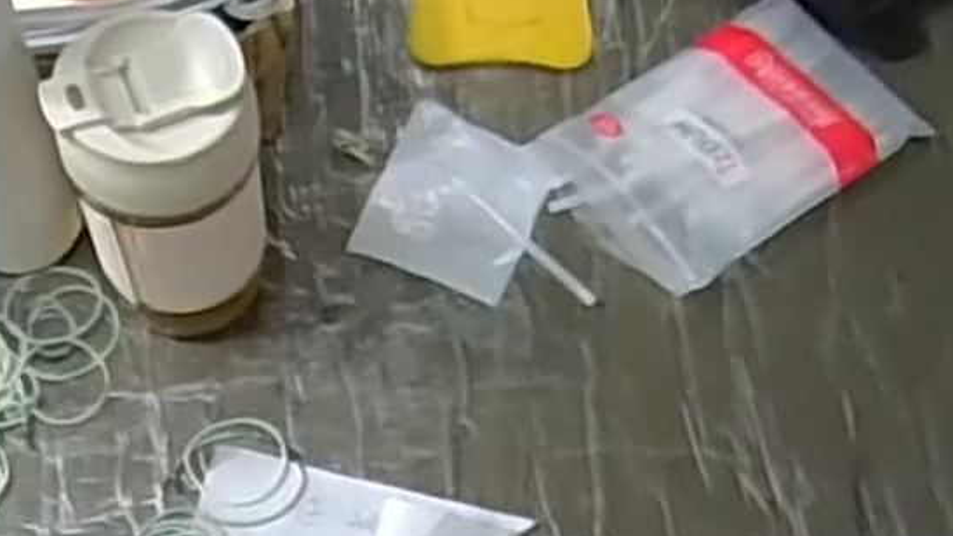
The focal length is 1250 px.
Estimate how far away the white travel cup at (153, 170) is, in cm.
56.5
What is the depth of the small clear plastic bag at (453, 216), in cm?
64.9
